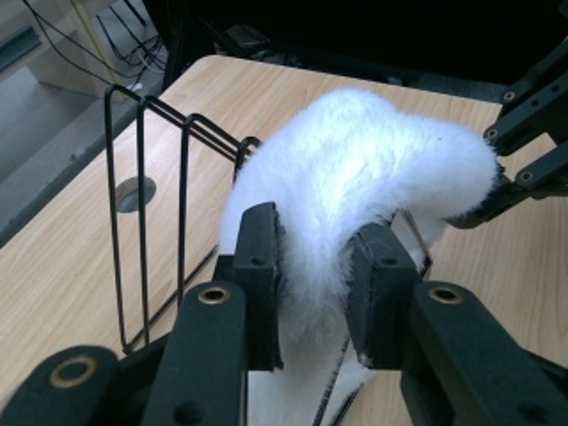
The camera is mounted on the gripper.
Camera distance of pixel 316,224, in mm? ~97 mm
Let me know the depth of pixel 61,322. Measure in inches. ~12.3 in
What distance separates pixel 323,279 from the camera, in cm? ~9.3 cm
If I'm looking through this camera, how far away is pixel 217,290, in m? ~0.072 m
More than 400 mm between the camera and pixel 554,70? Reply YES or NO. NO
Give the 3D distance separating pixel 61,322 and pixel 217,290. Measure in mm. ~308 mm
